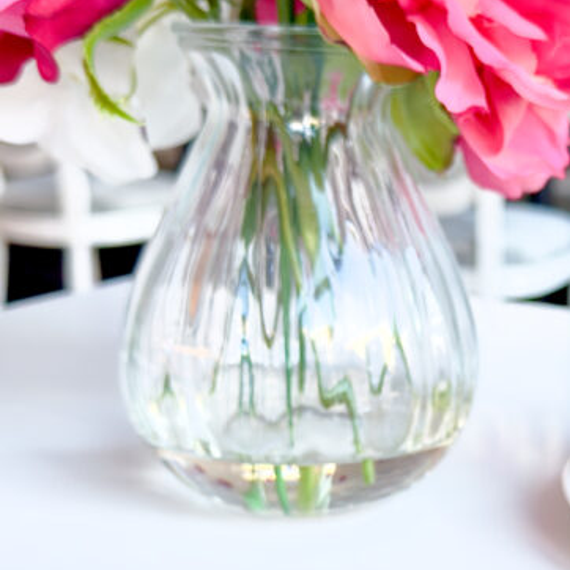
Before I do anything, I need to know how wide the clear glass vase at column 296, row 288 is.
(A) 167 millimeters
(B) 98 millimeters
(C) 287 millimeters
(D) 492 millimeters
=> B
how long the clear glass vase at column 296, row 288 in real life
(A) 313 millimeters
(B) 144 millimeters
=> B
